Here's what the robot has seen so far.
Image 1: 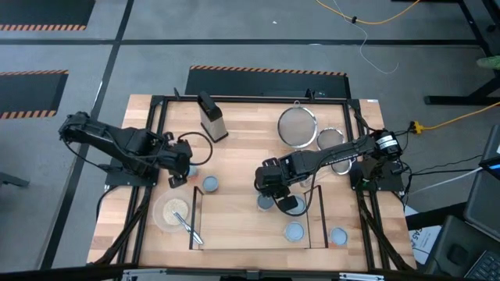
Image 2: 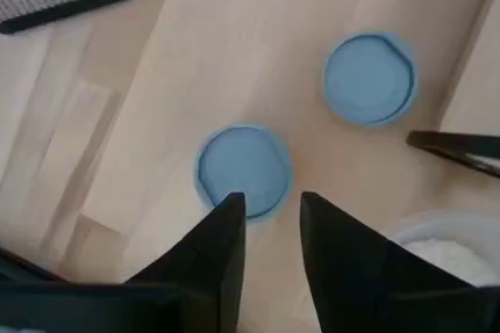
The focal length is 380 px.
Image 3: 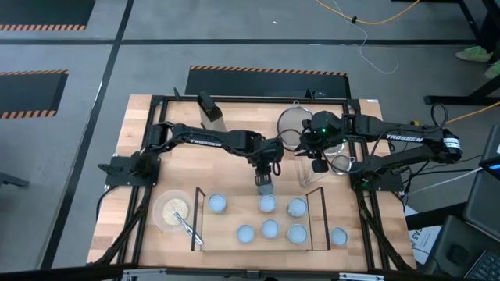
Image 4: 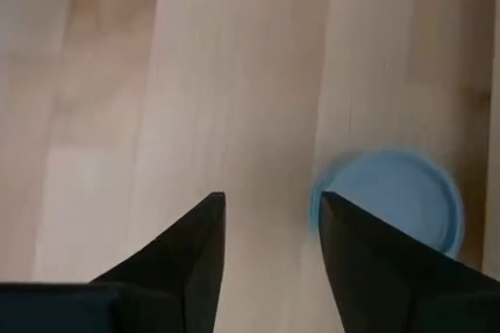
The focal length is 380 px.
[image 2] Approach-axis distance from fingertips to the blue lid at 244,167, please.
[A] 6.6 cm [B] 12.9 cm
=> B
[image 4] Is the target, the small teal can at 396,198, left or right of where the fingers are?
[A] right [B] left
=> A
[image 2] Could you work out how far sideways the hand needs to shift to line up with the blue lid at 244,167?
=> Left 0.5 cm
